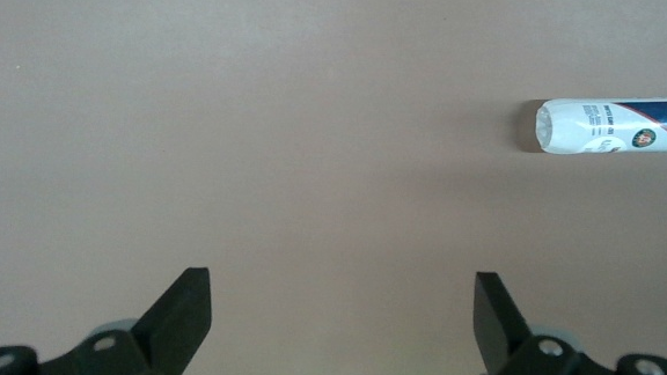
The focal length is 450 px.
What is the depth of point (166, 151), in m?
0.644
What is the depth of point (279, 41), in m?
0.623
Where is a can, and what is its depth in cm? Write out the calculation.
Pixel: (631, 123)
Edges: (627, 99), (627, 151)
Size in the image = 151 - 99 = 52 px
Actual size ≈ 6.8 cm
Distance from the camera = focal length · actual size / size in the image = 450 · 6.8 / 52 = 58.8 cm
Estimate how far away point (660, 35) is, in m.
0.629
